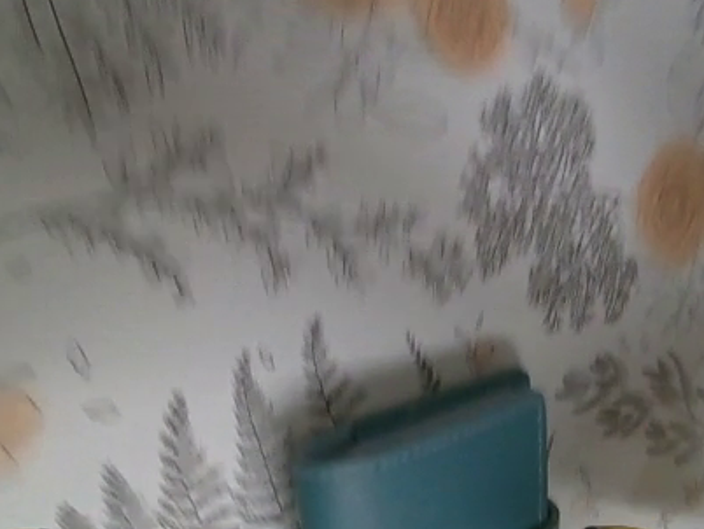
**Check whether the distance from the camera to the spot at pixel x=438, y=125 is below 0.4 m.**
Yes.

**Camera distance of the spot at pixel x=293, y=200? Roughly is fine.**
0.16 m.

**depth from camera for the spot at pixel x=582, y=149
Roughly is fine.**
0.21 m.

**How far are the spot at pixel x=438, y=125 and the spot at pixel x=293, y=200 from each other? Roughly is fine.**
0.05 m.

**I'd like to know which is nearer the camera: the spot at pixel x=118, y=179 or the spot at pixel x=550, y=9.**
The spot at pixel x=118, y=179.

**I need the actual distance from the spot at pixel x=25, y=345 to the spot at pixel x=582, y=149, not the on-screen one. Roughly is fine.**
0.16 m.

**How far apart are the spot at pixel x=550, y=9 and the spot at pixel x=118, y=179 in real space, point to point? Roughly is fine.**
0.13 m.

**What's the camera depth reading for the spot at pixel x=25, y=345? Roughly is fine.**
0.13 m.

